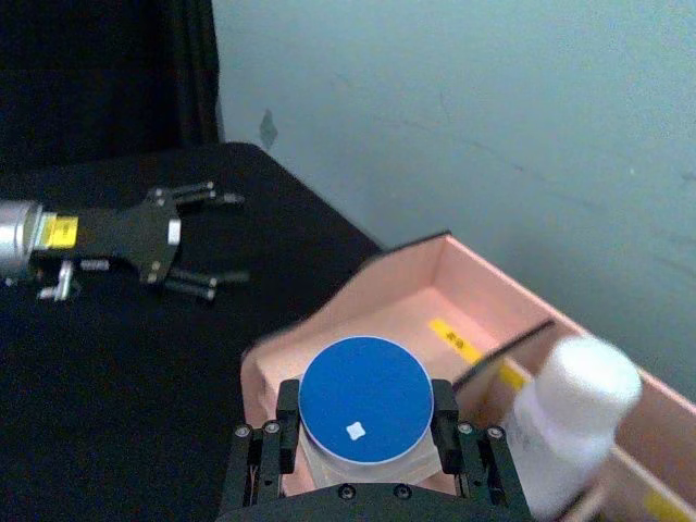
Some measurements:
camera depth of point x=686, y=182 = 29 cm
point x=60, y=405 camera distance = 35 cm
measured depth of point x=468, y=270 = 35 cm
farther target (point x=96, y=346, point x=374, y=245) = Point x=374, y=245
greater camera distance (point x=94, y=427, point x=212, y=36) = Point x=212, y=36
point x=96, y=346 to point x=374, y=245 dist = 35 cm
